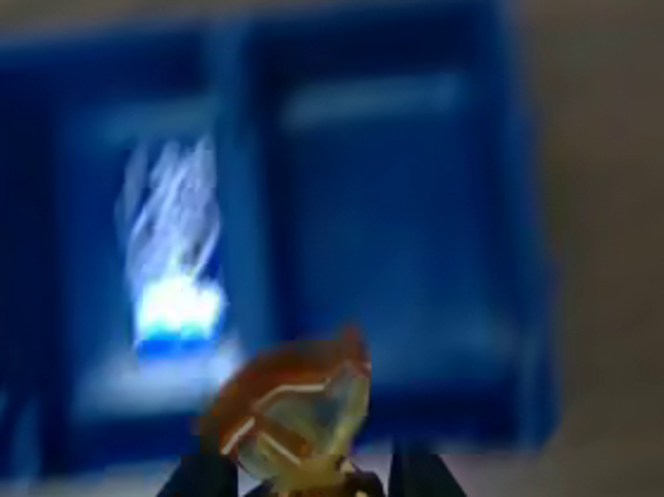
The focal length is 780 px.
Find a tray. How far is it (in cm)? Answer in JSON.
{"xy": [393, 222], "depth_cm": 33.9}
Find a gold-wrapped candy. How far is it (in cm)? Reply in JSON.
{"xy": [291, 412], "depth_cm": 8.2}
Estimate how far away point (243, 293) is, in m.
0.260
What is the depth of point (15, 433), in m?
0.283
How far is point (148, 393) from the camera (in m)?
0.331
